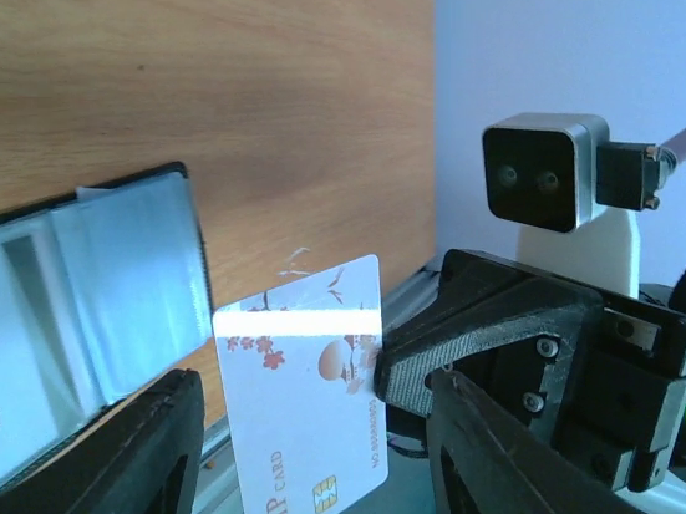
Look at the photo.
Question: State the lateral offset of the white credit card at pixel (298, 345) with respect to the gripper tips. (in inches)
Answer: I'd say 0.2 in to the left.

